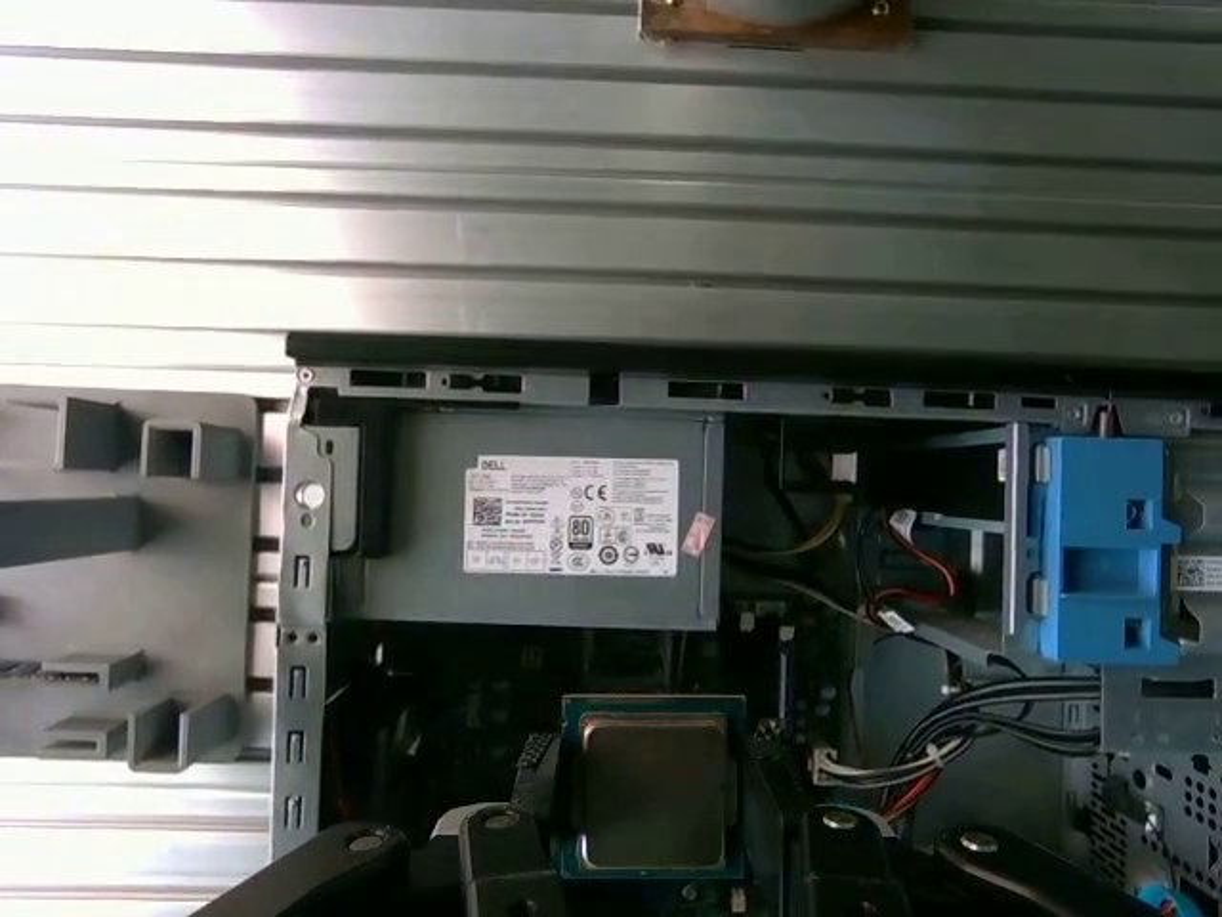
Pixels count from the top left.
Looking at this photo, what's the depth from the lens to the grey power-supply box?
~0.276 metres

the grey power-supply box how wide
~0.077 metres

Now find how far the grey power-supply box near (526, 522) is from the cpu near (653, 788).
~0.138 metres

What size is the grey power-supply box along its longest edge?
~0.118 metres

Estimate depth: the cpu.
~0.151 metres

